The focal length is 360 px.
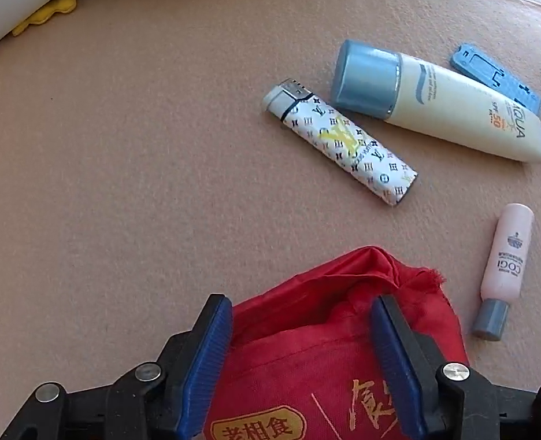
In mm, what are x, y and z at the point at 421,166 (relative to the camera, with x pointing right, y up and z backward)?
(78, 28, -173)

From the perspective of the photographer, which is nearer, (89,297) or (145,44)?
(89,297)

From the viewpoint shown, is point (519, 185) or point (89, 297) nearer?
point (89, 297)

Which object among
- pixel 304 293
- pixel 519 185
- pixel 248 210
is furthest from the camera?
pixel 519 185

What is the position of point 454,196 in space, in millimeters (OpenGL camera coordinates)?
(96, 12, -169)

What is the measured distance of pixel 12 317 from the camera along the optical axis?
127 millimetres

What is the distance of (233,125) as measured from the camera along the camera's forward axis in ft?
0.56

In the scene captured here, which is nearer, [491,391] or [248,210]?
[491,391]

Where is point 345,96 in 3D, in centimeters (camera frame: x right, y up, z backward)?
(3.6, 6.0, -16.3)

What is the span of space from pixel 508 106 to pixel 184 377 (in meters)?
0.21

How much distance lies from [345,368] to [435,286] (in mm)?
47

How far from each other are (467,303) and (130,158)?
0.18 m

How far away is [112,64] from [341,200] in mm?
151

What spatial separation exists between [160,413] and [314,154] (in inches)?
5.22

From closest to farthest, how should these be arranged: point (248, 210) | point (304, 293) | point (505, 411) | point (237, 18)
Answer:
point (505, 411) → point (304, 293) → point (248, 210) → point (237, 18)

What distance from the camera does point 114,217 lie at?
149 mm

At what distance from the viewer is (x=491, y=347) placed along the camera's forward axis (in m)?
0.14

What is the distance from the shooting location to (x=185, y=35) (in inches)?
7.53

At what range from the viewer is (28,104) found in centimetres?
16.5

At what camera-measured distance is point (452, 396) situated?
0.222 ft

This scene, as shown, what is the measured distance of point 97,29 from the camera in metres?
0.19

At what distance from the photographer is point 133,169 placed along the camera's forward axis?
15.7 centimetres

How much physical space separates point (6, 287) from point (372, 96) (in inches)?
7.83
